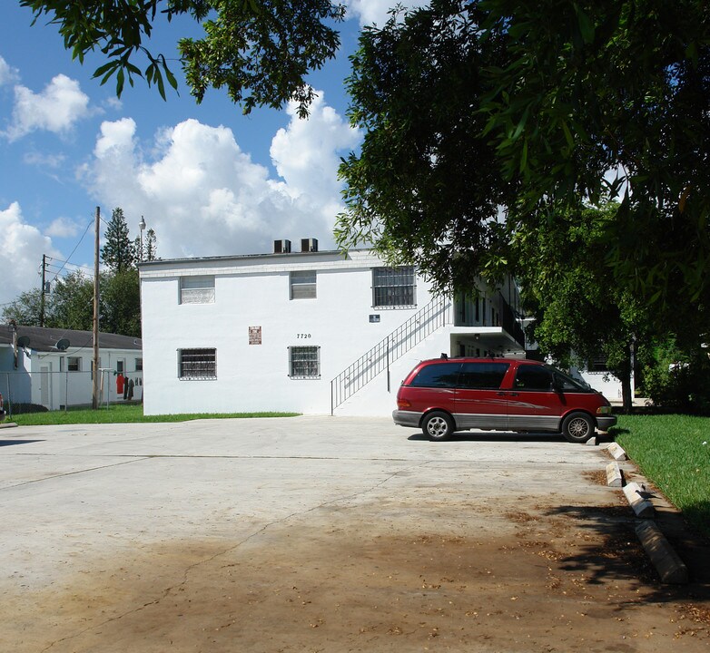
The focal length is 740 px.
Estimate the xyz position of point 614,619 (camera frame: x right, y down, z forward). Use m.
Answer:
(1.76, 2.00, 5.04)

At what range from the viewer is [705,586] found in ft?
18.9

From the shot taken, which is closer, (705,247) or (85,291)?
(705,247)

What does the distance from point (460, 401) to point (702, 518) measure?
32.0 feet

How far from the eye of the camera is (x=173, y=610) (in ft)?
17.4

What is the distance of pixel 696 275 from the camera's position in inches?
152

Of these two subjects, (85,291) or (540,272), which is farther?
(85,291)

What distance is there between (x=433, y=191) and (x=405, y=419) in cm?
1043

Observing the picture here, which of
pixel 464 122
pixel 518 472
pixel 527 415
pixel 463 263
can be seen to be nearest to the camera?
pixel 464 122

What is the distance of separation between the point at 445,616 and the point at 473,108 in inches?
191

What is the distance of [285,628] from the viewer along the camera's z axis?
4926mm

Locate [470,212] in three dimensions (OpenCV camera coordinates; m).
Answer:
(1.28, -1.26, 8.21)

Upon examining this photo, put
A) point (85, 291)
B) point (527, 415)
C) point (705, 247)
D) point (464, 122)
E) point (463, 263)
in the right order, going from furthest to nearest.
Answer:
point (85, 291)
point (527, 415)
point (463, 263)
point (464, 122)
point (705, 247)

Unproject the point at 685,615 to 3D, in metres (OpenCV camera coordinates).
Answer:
(2.27, 1.99, 5.10)

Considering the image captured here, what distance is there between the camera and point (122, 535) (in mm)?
7625

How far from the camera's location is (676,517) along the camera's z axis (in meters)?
8.30

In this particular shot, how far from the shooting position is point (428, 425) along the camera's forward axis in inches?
689

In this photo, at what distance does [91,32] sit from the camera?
16.3 feet

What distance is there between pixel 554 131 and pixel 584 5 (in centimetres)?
66

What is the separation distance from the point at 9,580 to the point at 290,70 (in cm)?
612

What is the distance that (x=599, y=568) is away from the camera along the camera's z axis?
6312mm

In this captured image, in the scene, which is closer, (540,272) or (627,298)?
(540,272)

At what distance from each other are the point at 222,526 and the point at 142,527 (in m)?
0.86
